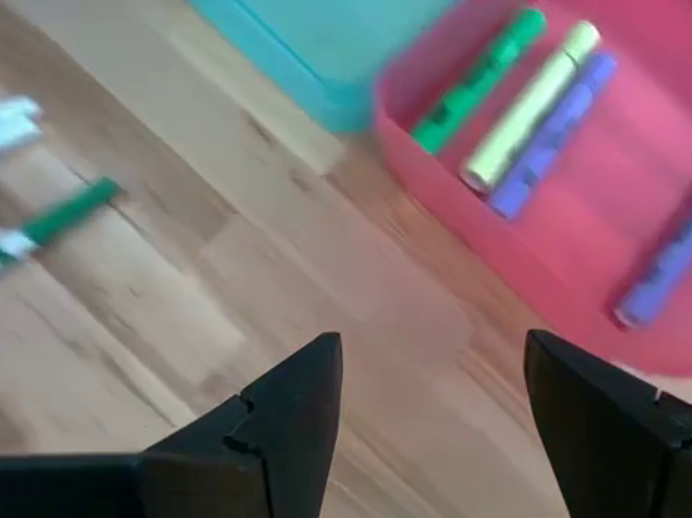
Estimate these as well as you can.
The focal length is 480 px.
1. Does the green marker at pixel <17, 244> come before or after the image centre in a left-to-right scan?
Before.
2. Would packing the green marker at pixel <17, 244> away shrink the tally of items right of the gripper in the camera's view?
No.
